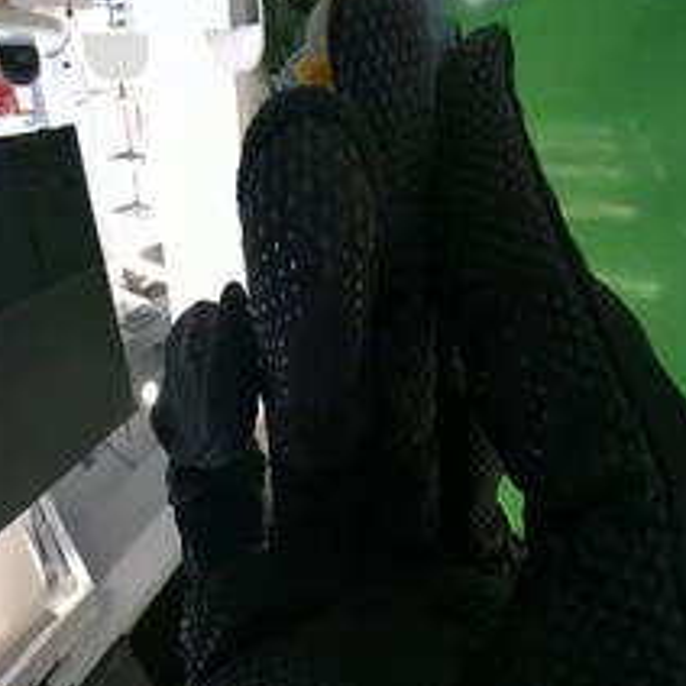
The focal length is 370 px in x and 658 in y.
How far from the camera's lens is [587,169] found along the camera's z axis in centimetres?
99.3

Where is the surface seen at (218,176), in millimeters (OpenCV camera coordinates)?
(-907, -683, 2655)

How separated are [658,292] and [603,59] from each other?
1.238 feet

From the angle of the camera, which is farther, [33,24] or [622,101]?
[622,101]

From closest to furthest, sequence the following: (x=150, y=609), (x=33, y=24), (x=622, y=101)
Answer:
(x=33, y=24) → (x=622, y=101) → (x=150, y=609)

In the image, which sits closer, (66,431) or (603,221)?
(66,431)

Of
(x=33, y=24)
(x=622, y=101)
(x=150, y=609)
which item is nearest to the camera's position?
(x=33, y=24)

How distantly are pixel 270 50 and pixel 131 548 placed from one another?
221.8 cm

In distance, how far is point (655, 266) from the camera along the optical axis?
3.149 ft

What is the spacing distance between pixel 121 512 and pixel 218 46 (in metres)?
2.07

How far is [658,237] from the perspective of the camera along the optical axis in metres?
0.95

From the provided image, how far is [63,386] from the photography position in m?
0.70

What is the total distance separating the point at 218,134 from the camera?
2.57 meters

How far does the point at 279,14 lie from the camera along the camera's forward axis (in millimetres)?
2428

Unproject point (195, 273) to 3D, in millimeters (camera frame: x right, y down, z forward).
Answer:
(-1196, -318, 2962)

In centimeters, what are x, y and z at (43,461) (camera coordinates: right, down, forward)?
(-56.6, 12.6, 68.4)

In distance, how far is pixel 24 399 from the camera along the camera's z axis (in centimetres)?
65.6

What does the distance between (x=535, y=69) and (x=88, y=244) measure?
3.694 feet

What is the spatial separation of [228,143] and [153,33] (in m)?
0.72

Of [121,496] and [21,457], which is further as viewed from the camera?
[121,496]

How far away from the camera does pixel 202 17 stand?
2399 millimetres

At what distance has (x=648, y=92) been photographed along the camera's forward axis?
0.91 m

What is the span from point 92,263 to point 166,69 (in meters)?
2.30
